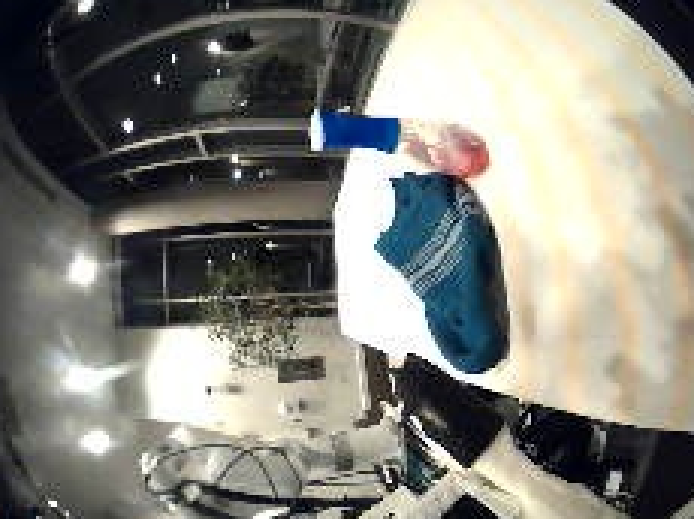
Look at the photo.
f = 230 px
closer: the spot at pixel <420, 146> or the spot at pixel <318, 411>: spot at pixel <420, 146>
dist the spot at pixel <493, 372> to the spot at pixel <273, 336> (cm): 249
distance camera to the spot at pixel <233, 270> (cm): 246
range the spot at pixel <324, 212> to the spot at pixel <206, 206> (cm): 157
farther item, the spot at pixel <206, 206> vs the spot at pixel <493, 372>: spot at pixel <206, 206>
